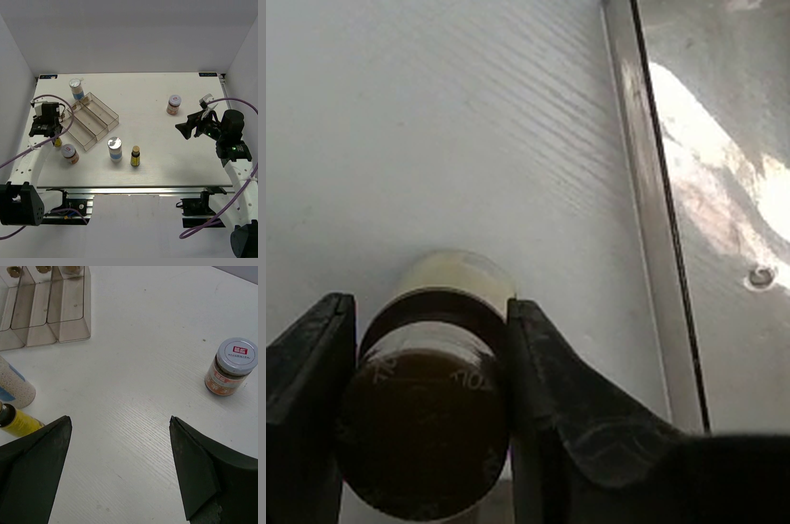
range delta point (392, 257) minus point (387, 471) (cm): 16.3
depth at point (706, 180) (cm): 27.9
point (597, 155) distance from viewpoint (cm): 27.9
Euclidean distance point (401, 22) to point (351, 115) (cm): 4.0
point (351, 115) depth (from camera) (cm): 27.8
